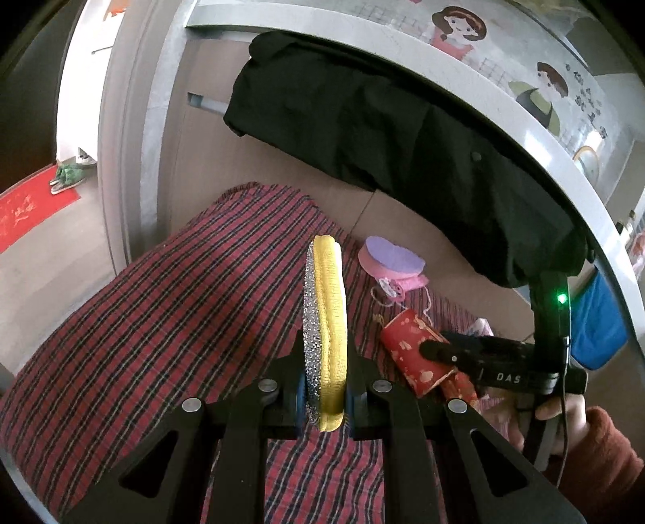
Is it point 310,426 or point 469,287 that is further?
point 469,287

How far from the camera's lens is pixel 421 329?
24.6 cm

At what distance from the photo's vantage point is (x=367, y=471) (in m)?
0.159

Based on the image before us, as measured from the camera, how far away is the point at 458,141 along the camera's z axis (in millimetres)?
263

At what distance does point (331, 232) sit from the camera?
39.6 cm

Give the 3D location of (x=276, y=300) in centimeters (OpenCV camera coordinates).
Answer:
(-5.0, 3.1, 25.8)

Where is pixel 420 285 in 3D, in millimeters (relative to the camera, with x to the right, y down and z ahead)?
(147, 22, 358)

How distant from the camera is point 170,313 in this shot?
0.639ft

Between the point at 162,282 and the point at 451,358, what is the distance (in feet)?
0.935

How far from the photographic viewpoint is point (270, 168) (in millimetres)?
404

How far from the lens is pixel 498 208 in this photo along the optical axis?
0.263 meters

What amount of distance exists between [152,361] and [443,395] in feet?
1.016

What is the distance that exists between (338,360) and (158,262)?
233 mm

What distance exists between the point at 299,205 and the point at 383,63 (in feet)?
0.832

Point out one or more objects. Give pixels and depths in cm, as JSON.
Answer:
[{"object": "black garment", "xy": [382, 133], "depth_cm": 29.8}]

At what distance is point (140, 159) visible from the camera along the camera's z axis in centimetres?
41.0

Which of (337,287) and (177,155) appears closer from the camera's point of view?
(337,287)

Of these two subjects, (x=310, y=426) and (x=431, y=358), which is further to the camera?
(x=431, y=358)
